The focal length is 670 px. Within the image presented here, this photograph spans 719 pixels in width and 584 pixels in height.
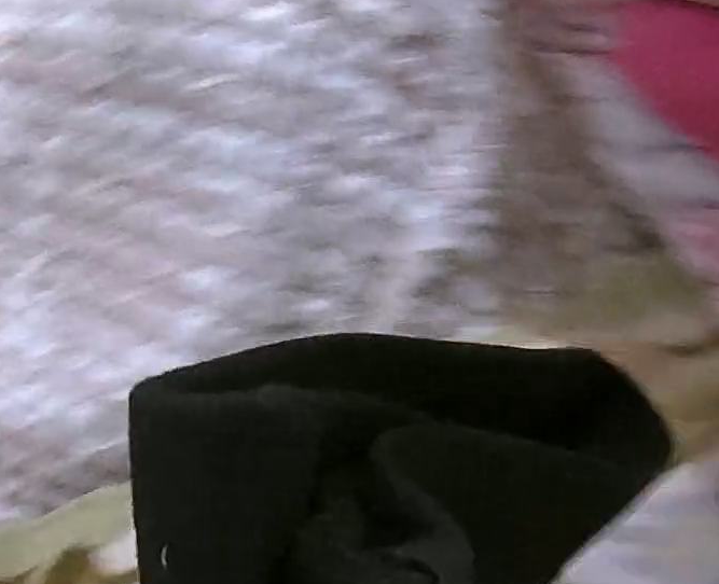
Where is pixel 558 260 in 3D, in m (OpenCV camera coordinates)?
(0.160, -0.031, 0.523)

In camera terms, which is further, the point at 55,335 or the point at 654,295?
the point at 55,335

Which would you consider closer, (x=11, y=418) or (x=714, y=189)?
(x=714, y=189)

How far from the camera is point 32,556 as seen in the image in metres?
0.447

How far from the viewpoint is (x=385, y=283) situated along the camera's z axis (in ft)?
1.676

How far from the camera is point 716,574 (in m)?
0.203

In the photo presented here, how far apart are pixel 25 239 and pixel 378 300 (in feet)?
0.985

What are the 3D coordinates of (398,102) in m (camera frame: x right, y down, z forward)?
(0.031, -0.144, 0.488)

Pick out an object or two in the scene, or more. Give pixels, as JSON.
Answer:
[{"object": "black pants", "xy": [345, 510]}]

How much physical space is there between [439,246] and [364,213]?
6.0 cm

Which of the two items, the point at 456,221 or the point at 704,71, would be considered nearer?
the point at 704,71

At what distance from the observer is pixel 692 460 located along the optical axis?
0.269 meters

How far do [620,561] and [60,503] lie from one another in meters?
0.483

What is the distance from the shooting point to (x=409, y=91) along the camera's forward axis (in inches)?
19.07

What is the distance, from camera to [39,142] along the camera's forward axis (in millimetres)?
495

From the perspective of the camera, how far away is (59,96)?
47.9 cm

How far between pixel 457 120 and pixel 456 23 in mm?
76

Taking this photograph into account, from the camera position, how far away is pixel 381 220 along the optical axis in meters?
0.505
